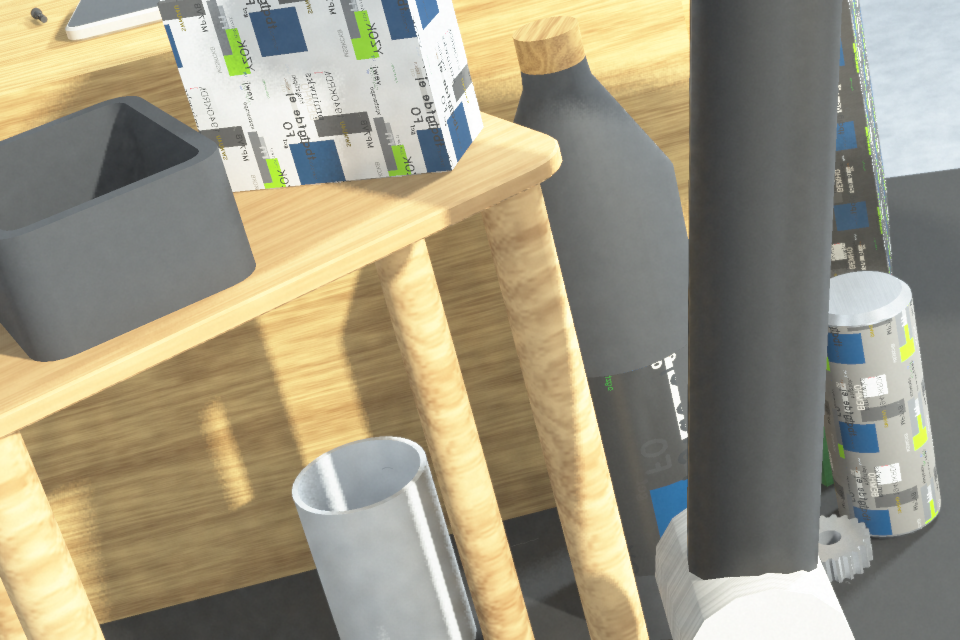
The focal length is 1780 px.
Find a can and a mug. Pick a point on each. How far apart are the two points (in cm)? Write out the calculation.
Can: pixel (878, 407), depth ≈ 88.4 cm
Mug: pixel (383, 543), depth ≈ 87.1 cm
Gap in the image plane ≈ 25.4 cm
Depth gap = 88.4 - 87.1 = 1.3 cm
Distance = √(gap in the image plane² + depth gap²) = √(25.4² + 1.3²) = 25.4 cm
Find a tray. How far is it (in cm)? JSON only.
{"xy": [115, 235], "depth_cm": 61.2}
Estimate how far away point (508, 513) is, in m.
1.023
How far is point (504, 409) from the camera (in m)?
0.994
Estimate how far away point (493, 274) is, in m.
0.957
